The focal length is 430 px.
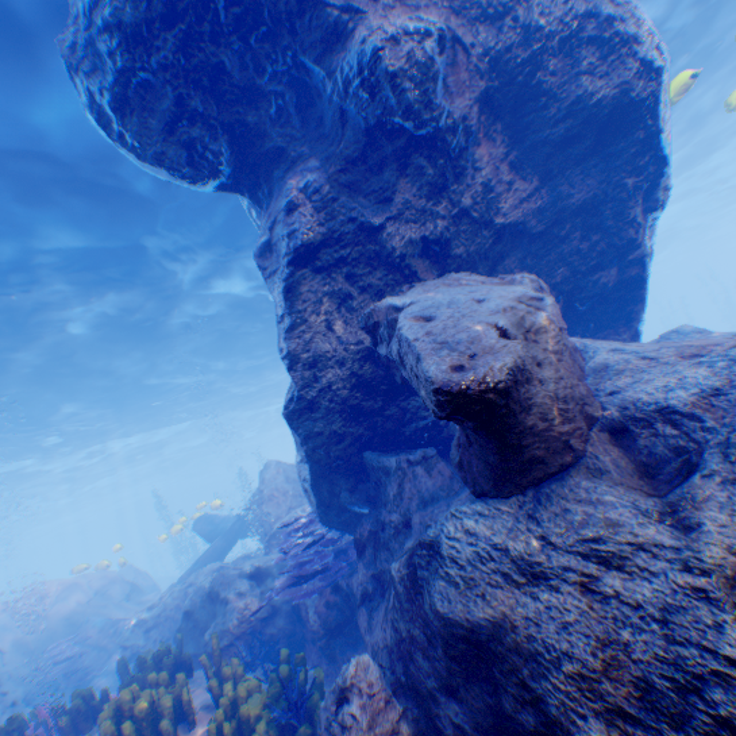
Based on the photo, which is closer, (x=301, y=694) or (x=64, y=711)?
(x=301, y=694)

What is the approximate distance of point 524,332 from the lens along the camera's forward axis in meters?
3.68

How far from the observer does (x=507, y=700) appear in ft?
8.59

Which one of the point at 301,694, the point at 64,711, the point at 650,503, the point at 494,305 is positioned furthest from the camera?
the point at 64,711

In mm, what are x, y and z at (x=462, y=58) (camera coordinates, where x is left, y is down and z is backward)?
(-1107, -3599, -5165)

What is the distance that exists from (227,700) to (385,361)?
4.63 meters

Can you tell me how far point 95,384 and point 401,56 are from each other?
23206 mm

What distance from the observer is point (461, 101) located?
525 centimetres

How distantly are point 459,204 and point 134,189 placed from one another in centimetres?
995

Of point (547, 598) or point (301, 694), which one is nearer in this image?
point (547, 598)

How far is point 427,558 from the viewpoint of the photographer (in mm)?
3471

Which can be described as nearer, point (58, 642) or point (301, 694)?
point (301, 694)

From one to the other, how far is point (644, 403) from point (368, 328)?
266cm

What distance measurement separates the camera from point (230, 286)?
18.7m

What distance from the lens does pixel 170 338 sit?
68.8 feet

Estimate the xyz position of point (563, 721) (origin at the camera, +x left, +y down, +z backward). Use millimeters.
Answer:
(-1080, 1951, -2294)

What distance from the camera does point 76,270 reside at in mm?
13884

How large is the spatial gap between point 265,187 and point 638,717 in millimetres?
6736

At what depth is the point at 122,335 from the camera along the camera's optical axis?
18862 millimetres

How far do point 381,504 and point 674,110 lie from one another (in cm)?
2346

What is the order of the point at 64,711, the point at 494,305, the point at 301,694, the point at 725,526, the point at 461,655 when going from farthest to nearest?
1. the point at 64,711
2. the point at 301,694
3. the point at 494,305
4. the point at 461,655
5. the point at 725,526

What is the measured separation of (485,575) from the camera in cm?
287

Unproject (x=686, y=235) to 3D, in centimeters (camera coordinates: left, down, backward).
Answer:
(-3564, -1472, -4835)
